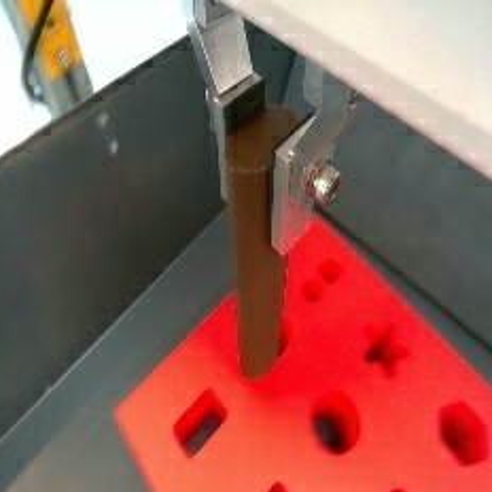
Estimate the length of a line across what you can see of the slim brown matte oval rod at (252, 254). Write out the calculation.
Real size ≈ 14.5 cm
Edges: (244, 373), (262, 111)
Size in pixels = sqrt((262 - 244)^2 + (373 - 111)^2) = 263 px
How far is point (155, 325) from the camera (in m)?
0.337
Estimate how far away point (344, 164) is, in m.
0.388
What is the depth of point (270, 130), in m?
0.126
